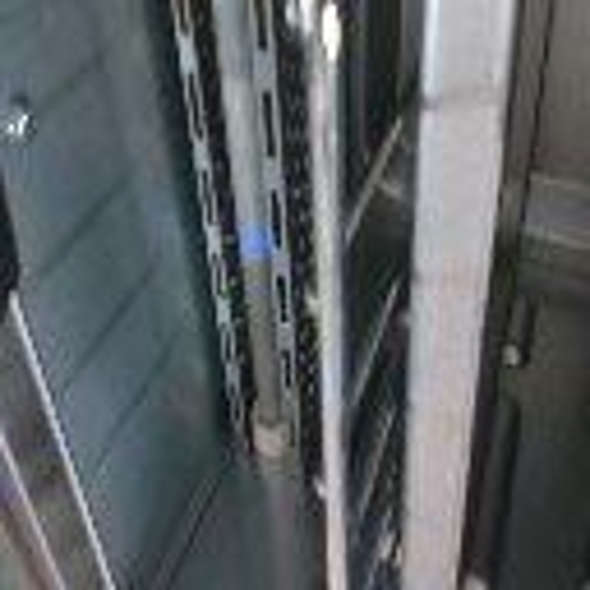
Operator: Let me know the depth of the surface at (536, 218). (in m) A rough figure will do.
Robot: 0.28 meters
Operator: What is the depth value of the surface at (260, 546) (m)? A rough figure will do.
Robot: 0.20 meters
Operator: Between the surface at (573, 384) and the surface at (541, 278), what's closest to the camera?
Robot: The surface at (573, 384)
Operator: the surface at (251, 375) or the surface at (573, 214) nearer to camera
Robot: The surface at (251, 375)
Operator: how far away is the surface at (555, 172) from the camera in this shot
(in m) A rough figure will do.
Robot: 0.27 meters
Operator: how far between the surface at (260, 546) and the surface at (573, 214)
(in m) A rough figure will do.
Robot: 0.19 meters
Operator: Checking: how far is the surface at (251, 375) from the surface at (573, 384) (m)? A rough figure will do.
Robot: 0.14 meters
Operator: how far the surface at (555, 172) from the surface at (536, 218)
(in m) A rough figure will do.
Robot: 0.02 meters
